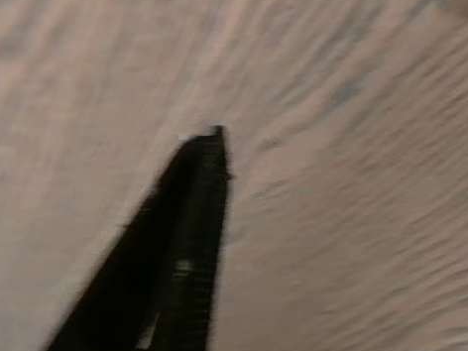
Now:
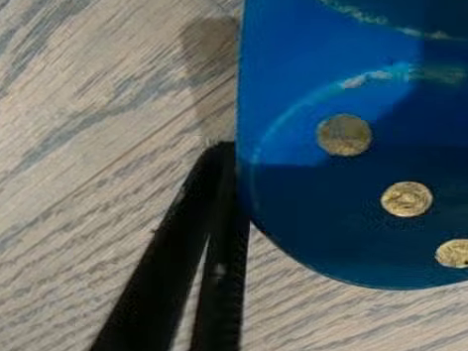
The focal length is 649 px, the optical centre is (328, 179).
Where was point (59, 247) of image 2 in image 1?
[430, 85]
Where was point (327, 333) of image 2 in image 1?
out of view
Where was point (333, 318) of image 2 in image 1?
out of view
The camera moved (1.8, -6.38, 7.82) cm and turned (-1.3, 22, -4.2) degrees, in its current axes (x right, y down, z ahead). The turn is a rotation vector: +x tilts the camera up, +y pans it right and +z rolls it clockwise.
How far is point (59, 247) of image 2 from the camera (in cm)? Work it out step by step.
Same point in image 1: (430, 85)
Lens distortion: small
Corrected for the turn = (430, 85) rotated by (1.3, -22, 4.2) degrees = (185, 67)
Disparity in y = 67 − 247 = -180 px
Pixels from centre = 67 − 179 = -112 px
Depth = (focal length × move down − pixels from centre × move ahead) ÷ disparity = (649 × (-6.38) − (-112) × 7.82) ÷ (-180) = (-4140.62 − (-875.84)) ÷ (-180) = -3264.78 ÷ (-180) = 18.1 cm
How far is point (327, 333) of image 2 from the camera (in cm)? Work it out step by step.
Same point in image 1: out of view, so can't triangulate
Estimated depth ≈ 21.2 cm
